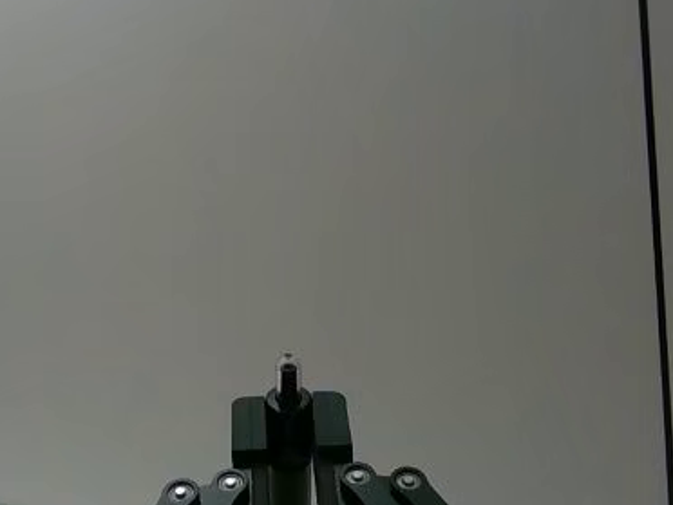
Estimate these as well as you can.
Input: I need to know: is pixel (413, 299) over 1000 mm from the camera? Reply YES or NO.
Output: NO
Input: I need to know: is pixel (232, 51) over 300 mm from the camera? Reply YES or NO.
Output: YES
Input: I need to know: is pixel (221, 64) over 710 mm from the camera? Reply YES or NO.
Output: NO
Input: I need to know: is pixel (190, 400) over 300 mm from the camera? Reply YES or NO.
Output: YES
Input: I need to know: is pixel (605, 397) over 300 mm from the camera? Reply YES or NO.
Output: YES
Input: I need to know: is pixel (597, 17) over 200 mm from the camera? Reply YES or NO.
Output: YES
